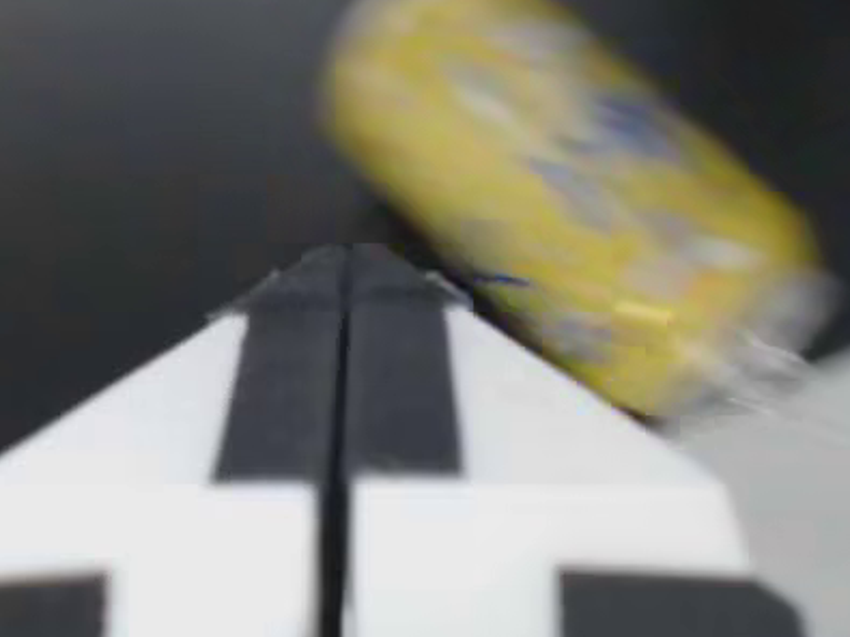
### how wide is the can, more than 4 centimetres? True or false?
True.

